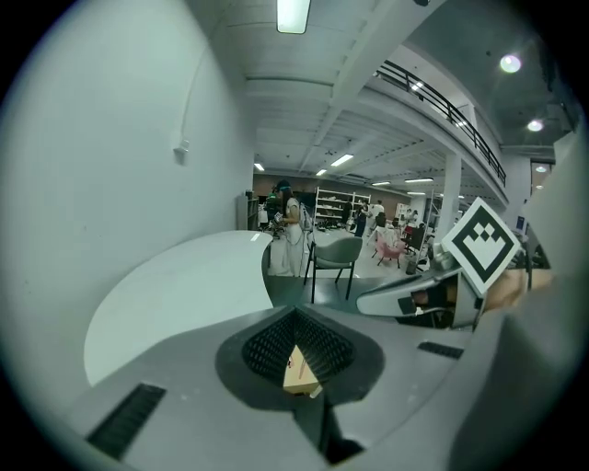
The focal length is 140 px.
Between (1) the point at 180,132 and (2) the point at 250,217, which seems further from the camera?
(2) the point at 250,217

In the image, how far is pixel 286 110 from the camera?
191.1 cm

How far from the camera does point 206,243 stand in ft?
2.54

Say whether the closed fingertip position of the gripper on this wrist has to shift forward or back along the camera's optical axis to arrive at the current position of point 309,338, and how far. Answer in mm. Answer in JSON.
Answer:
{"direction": "back", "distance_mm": 25}

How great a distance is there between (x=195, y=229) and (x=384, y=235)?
12.809 ft

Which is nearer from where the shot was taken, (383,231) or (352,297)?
(352,297)

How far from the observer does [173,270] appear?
0.45m

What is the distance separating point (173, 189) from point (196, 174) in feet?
0.83

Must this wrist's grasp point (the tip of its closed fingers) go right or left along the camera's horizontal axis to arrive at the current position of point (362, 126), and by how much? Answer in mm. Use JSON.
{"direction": "right", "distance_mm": 1343}

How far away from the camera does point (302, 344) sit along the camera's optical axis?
93mm

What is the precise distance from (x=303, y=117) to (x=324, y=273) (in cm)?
281.6

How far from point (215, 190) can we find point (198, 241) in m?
0.57

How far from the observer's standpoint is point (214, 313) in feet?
1.04

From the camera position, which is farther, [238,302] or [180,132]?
[180,132]

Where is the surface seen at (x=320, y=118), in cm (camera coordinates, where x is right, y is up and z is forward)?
(50.9, 219.6, 205.6)

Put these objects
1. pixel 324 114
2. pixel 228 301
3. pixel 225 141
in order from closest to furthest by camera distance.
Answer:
pixel 228 301 → pixel 225 141 → pixel 324 114

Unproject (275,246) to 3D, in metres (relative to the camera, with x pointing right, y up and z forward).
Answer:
(-0.462, -0.216, 3.704)

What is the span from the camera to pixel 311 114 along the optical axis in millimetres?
1973

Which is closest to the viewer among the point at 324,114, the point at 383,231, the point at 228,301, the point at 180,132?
the point at 228,301

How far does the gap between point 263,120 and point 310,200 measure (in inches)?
123.65

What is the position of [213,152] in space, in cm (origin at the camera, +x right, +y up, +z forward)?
(-65.5, 70.8, 94.7)

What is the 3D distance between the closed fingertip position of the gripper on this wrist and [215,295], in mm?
384

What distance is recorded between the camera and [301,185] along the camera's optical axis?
5028mm

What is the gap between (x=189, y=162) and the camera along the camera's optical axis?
0.69 metres

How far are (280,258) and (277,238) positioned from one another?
57.96 inches

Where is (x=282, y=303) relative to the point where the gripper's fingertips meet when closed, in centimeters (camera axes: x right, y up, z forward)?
(-12.2, -63.6, 128.0)

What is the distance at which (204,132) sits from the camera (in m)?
0.76
